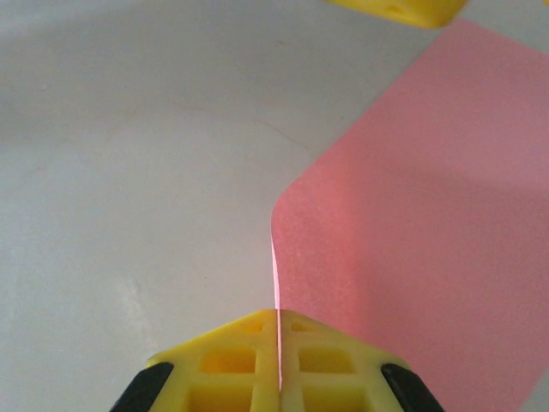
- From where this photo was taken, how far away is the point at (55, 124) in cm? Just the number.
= 17.4
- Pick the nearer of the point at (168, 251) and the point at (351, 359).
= point at (351, 359)
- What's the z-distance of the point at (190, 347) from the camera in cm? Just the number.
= 7.0
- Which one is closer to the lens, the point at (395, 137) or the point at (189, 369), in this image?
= point at (189, 369)
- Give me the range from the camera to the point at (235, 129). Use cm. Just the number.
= 15.4
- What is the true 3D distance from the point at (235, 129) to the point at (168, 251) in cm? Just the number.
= 6.1
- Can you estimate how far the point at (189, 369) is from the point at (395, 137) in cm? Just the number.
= 11.7
